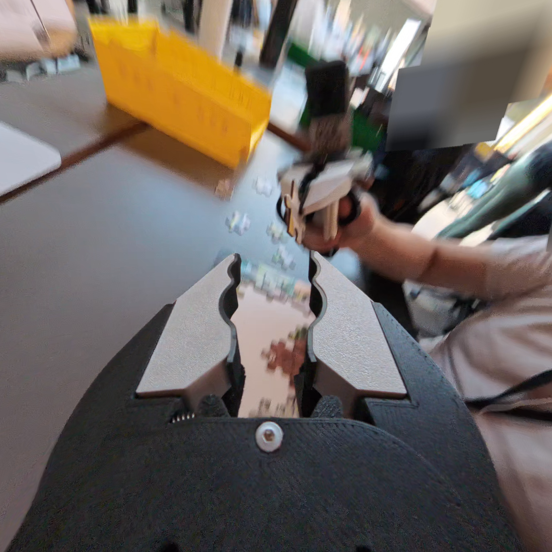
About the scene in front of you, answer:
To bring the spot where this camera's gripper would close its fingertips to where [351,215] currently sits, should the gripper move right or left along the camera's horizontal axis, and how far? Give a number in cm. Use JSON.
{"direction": "right", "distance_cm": 7.7}

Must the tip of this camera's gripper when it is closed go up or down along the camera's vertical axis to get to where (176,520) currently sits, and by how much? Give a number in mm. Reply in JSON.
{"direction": "down", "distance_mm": 56}

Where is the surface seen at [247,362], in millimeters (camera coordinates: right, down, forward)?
(-33, 101, 269)

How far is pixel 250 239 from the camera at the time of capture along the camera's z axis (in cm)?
39.0

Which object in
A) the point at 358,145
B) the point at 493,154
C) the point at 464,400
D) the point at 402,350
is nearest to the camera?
the point at 402,350

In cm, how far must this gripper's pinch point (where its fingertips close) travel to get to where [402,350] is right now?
9.7

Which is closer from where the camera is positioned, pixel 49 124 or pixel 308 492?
pixel 308 492

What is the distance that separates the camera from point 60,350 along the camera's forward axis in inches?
8.02

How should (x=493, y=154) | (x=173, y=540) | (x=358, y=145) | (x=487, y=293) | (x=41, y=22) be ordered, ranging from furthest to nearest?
1. (x=493, y=154)
2. (x=358, y=145)
3. (x=487, y=293)
4. (x=41, y=22)
5. (x=173, y=540)

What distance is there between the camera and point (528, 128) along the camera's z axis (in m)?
3.490

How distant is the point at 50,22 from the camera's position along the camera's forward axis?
0.227 meters

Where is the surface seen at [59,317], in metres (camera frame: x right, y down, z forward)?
(-0.203, 0.039, 0.217)

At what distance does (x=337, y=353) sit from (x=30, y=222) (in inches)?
13.85

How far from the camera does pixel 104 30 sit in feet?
1.259

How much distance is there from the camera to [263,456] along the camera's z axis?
1.87 inches

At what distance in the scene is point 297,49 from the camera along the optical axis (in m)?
1.254

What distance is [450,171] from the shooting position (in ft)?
3.621

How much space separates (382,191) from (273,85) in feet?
2.132

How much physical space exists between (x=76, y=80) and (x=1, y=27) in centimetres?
32.0

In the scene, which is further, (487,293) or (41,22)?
(487,293)

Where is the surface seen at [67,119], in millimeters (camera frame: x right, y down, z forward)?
(-330, -247, 366)

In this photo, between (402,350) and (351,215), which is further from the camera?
(351,215)

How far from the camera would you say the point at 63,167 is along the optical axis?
1.034 ft

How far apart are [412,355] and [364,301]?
2.7cm

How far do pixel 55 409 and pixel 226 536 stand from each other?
227mm

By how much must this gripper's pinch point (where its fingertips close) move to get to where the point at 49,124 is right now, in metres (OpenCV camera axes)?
(-0.338, -0.213, 0.193)

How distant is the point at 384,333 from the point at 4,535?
25.3cm
